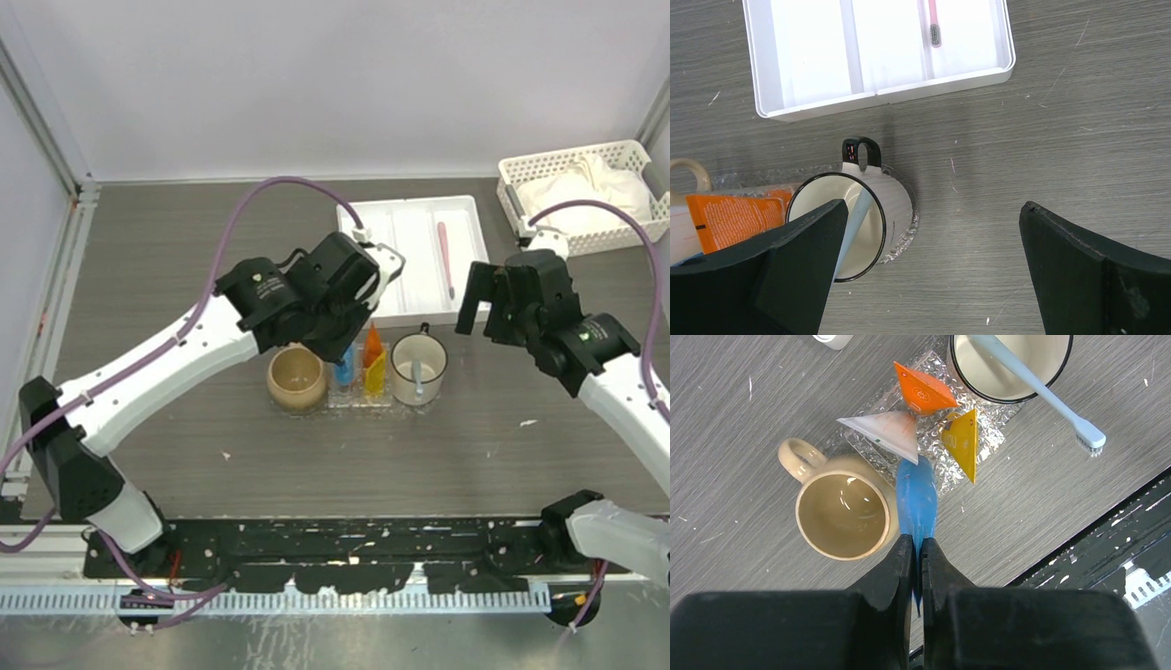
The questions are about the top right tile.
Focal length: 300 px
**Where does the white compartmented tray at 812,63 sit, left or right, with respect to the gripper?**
left

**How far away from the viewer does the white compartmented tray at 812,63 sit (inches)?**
13.6

